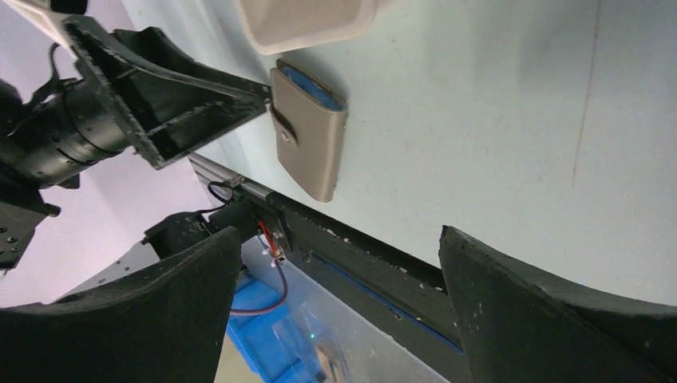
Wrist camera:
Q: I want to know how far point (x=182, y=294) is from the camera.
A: It's roughly 9.3 cm from the lens.
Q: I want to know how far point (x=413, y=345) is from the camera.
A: It's roughly 34.0 cm from the lens.
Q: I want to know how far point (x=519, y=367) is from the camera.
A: It's roughly 8.2 cm from the lens.
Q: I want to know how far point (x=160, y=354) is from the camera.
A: It's roughly 8.2 cm from the lens.
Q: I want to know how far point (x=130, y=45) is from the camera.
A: It's roughly 26.9 cm from the lens.
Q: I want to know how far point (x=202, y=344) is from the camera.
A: It's roughly 10.6 cm from the lens.
